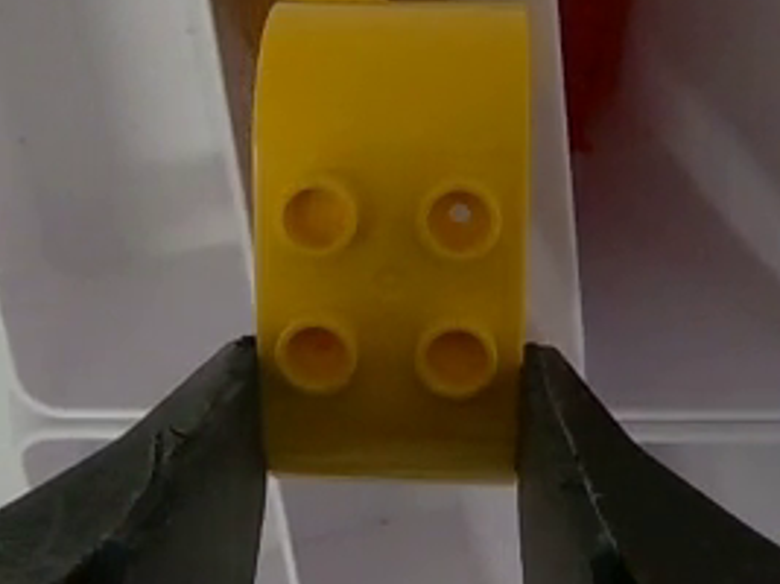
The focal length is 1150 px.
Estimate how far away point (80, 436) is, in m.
0.218
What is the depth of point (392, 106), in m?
0.133
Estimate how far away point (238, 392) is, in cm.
12.5
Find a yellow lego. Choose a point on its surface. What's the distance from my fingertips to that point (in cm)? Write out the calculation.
Where the fingertips would meet: pixel (391, 370), depth ≈ 14.9 cm
Yellow lego: pixel (392, 144), depth ≈ 13.3 cm
Ahead = object depth - fingertip depth = 13.3 - 14.9 = -1.6 cm
Right of the fingertips ≈ 0.1 cm
Down from the fingertips ≈ -2.8 cm
Distance = √(ahead² + right² + down²) = √((-1.6)² + 0.1² + (-2.8)²) = 3.2 cm
